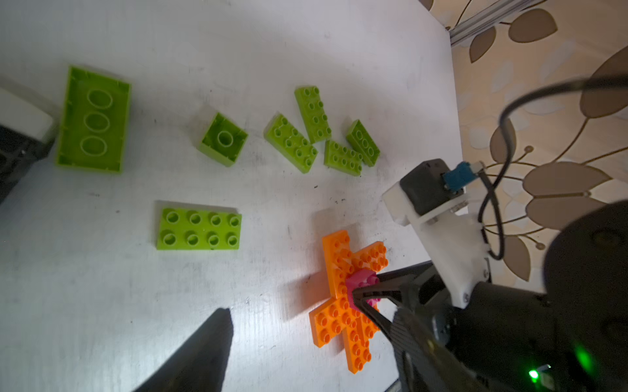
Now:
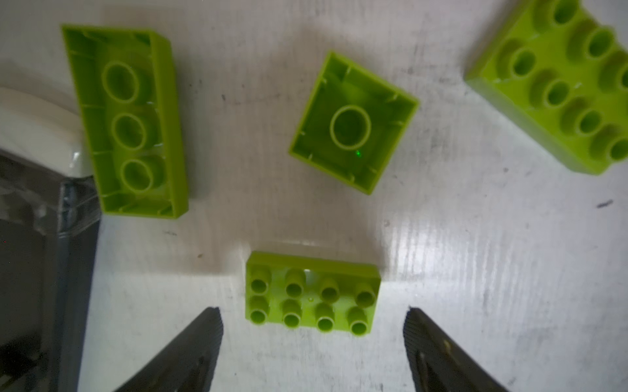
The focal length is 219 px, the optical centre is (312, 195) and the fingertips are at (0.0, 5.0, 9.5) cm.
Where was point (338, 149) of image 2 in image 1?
[220, 146]
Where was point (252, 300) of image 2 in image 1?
[164, 232]
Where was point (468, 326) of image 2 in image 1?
[285, 246]
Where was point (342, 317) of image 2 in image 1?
[223, 238]
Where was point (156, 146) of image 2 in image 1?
[116, 132]
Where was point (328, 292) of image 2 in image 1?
[216, 221]
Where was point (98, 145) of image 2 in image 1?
[69, 124]
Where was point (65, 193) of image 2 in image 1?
[26, 147]
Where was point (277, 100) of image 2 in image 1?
[186, 128]
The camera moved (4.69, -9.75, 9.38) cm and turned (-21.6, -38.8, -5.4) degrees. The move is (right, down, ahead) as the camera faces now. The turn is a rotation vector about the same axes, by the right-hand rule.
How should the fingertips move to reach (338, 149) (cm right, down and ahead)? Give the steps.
In image 1: (220, 146)
Lens distortion: small
Without the rotation = (220, 146) rotated by (21.6, 38.8, 5.4) degrees = (385, 45)
Parallax in y = 45 - 149 = -104 px
Pixels from centre = 45 - 195 = -150 px
Depth = (focal length * move down - pixels from centre * move ahead) / parallax = (219 * (-9.75) - (-150) * 9.38) / (-104) = (-2135.25 - (-1407)) / (-104) = -728.25 / (-104) = 7.0 cm
Right of the camera = (x - centre x) * depth / focal length = (338 - 312) * 7.0 / 219 = 0.8 cm
Down from the camera = (y - centre y) * depth / focal length = (149 - 195) * 7.0 / 219 = -1.5 cm
From the fingertips = (right, down, depth) - fingertips = (0.8, -1.5, 7.0) - (0.0, 5.0, 9.5) = (0.8, -6.5, -2.5) cm
If I closed now, would that point be between the fingertips? no
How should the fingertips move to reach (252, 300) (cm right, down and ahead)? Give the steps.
In image 1: (164, 232)
Lens distortion: small
Without the rotation = (164, 232) rotated by (21.6, 38.8, 5.4) degrees = (332, 141)
Parallax in y = 141 - 300 = -159 px
Pixels from centre = 141 - 195 = -54 px
Depth = (focal length * move down - pixels from centre * move ahead) / parallax = (219 * (-9.75) - (-54) * 9.38) / (-159) = (-2135.25 - (-506.52)) / (-159) = -1628.73 / (-159) = 10.2 cm
Right of the camera ≈ -2.8 cm
Down from the camera ≈ 4.6 cm
From the fingertips = (right, down, depth) - fingertips = (-2.8, 4.6, 10.2) - (0.0, 5.0, 9.5) = (-2.8, -0.4, 0.7) cm
If I closed now, would that point be between the fingertips? maybe
